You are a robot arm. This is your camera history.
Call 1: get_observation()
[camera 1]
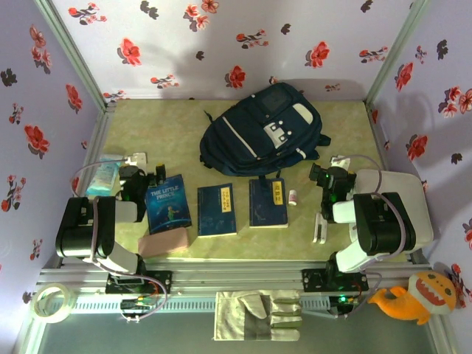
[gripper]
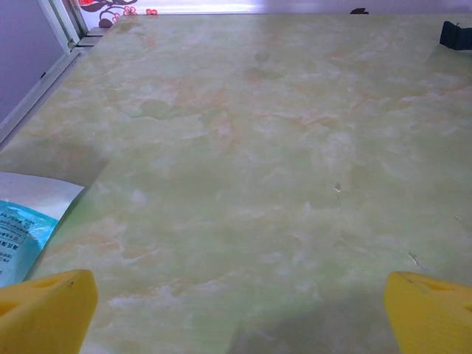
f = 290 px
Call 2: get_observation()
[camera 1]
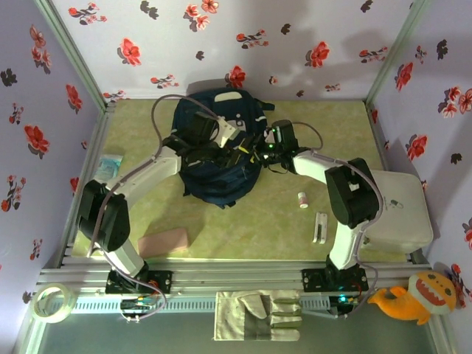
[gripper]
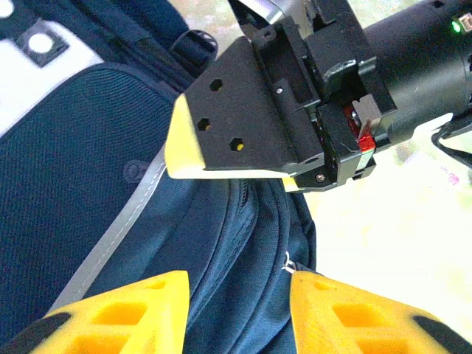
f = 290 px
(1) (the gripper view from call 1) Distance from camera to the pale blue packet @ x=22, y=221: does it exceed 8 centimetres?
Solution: yes
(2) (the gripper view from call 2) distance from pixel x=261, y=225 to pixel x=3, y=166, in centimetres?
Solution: I get 15.7 centimetres.
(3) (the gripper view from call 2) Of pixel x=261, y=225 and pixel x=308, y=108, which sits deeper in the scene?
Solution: Pixel x=261, y=225 is further.
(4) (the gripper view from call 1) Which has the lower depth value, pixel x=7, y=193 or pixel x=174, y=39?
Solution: Pixel x=7, y=193 is closer to the camera.
